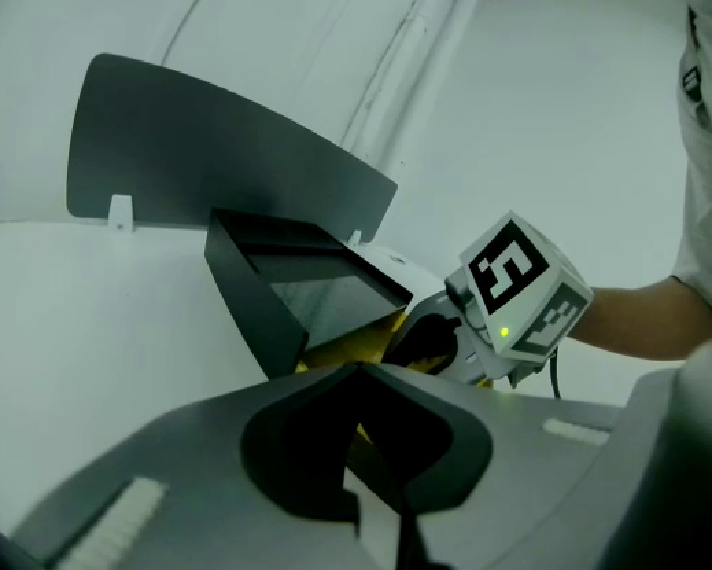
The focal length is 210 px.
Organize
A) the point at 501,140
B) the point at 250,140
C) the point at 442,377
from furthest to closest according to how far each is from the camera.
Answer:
the point at 501,140 → the point at 250,140 → the point at 442,377

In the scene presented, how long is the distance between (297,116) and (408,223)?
1.938ft

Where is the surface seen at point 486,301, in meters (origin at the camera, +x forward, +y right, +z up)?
(0.131, 0.090, -0.013)

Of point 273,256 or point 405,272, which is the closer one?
point 273,256

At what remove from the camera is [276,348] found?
160mm

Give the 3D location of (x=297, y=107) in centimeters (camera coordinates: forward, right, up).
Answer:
(39.6, -15.0, 43.6)

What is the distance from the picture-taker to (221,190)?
308 mm

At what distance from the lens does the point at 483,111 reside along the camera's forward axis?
57.1 centimetres

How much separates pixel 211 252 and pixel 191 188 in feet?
0.448

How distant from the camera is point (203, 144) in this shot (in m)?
0.238

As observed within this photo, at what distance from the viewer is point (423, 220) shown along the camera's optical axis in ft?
2.635

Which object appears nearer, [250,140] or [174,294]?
[174,294]

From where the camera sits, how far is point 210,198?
30.3 centimetres

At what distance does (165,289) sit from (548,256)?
0.345 metres

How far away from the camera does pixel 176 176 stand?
0.785ft

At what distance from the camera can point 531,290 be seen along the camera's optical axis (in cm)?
10.0

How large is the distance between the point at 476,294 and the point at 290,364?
5.85 inches

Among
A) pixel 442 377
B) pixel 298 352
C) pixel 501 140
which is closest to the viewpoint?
pixel 298 352

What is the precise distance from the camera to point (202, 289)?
22.6 cm

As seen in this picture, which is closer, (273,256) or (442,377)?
(442,377)

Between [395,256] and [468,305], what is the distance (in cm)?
68.9

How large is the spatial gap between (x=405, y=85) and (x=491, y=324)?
884mm

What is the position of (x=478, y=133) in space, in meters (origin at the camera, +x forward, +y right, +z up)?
(0.609, 0.480, 0.577)
